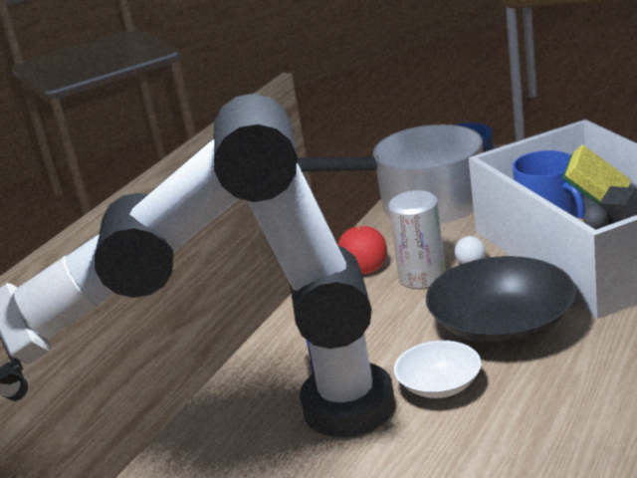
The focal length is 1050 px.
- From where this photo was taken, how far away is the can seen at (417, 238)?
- 1.40 metres
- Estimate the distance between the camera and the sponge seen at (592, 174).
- 1.41 metres
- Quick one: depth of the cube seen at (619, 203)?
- 1.35 metres
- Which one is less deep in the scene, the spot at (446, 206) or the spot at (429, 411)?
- the spot at (429, 411)
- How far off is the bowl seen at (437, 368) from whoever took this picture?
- 1.26 metres
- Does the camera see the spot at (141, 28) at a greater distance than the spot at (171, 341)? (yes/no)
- yes
